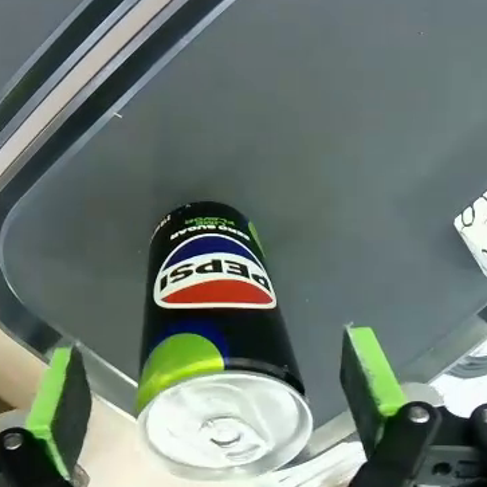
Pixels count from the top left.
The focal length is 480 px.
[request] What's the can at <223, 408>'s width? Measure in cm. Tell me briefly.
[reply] Approximately 4.7 cm.
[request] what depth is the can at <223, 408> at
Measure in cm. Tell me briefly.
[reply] Depth: 13.0 cm.
